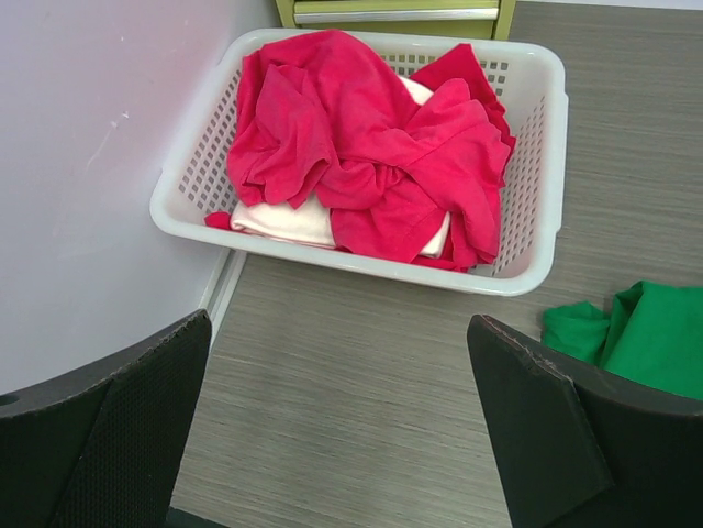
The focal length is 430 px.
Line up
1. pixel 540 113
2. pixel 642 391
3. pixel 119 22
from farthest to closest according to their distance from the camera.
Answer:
1. pixel 540 113
2. pixel 119 22
3. pixel 642 391

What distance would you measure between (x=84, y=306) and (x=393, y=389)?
0.897 feet

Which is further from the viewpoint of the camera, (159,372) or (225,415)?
(225,415)

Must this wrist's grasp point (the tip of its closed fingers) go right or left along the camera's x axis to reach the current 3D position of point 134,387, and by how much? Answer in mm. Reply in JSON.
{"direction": "left", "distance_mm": 44}

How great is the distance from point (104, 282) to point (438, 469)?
12.81 inches

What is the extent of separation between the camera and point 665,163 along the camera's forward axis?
45.9 centimetres

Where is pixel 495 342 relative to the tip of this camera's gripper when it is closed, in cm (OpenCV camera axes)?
(4.4, 0.3, -2.8)

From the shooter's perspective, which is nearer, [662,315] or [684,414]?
[684,414]

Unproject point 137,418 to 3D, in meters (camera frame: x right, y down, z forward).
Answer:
(-0.048, 0.034, 0.095)

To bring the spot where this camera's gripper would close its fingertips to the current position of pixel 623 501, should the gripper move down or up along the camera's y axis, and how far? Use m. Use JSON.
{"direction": "down", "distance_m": 0.020}

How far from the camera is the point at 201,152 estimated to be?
43.7 cm

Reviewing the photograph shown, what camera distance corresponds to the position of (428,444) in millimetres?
374

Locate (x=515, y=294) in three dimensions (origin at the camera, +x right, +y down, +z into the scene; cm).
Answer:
(12.0, 2.0, 31.6)

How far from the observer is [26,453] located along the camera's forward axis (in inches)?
2.44

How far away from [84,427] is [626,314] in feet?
1.355

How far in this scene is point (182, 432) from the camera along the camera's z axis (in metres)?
0.122

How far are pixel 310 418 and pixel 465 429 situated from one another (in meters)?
0.139

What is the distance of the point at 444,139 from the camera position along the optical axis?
381 millimetres

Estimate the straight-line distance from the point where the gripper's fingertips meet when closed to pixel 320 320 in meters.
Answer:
0.288

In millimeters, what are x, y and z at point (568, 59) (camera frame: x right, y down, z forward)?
(272, -260, 537)

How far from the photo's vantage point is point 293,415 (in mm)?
398

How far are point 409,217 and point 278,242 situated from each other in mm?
118

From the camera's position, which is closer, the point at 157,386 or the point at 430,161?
the point at 157,386

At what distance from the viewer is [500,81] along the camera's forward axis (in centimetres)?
44.2

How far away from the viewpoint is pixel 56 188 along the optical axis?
30.6 centimetres

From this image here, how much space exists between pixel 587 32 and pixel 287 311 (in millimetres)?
522

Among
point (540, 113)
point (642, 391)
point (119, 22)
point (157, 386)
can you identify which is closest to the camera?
point (642, 391)
